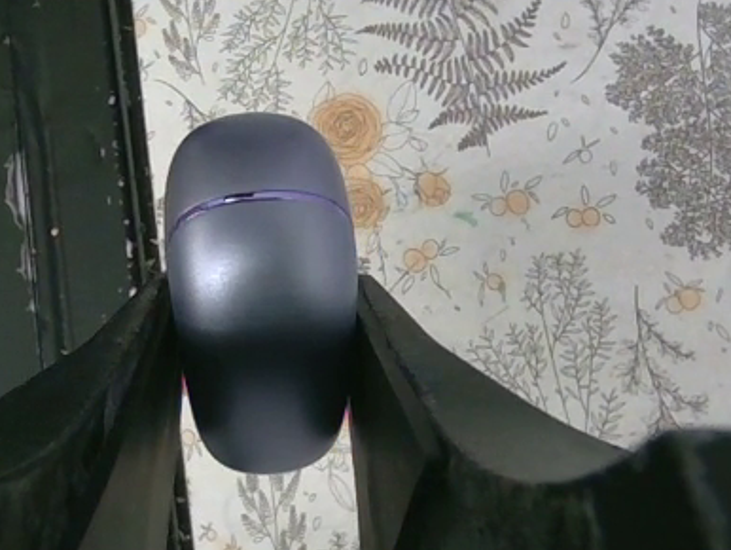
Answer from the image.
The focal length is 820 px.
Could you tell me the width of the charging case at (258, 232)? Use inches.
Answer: 1in
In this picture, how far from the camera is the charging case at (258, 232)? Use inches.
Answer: 4in
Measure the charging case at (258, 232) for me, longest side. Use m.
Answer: 0.05m
